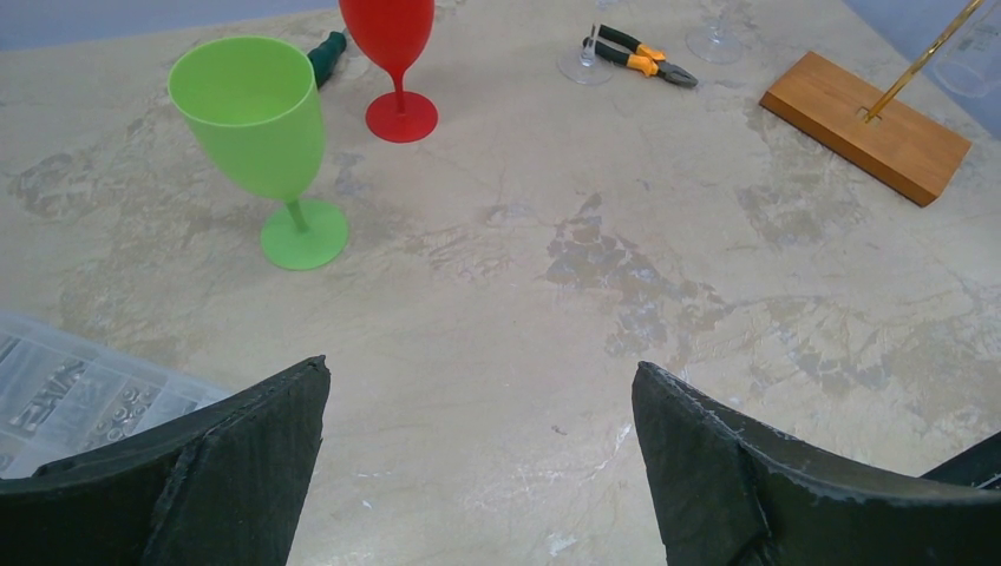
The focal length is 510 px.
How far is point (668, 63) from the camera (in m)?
0.606
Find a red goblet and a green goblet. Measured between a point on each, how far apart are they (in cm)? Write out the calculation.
Red goblet: at (387, 24), depth ≈ 40.2 cm
Green goblet: at (241, 83), depth ≈ 34.2 cm
Offset across the image ≈ 11.1 cm
Depth offset = 40.2 - 34.2 = 6.0 cm
Distance = √(offset across the image² + depth offset²) = √(11.1² + 6.0²) = 12.6 cm
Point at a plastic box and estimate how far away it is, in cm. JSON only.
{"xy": [85, 395], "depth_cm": 32.3}
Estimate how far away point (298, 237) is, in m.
0.443
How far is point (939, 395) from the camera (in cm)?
43.7
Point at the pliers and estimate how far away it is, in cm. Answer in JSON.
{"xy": [648, 59], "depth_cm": 59.7}
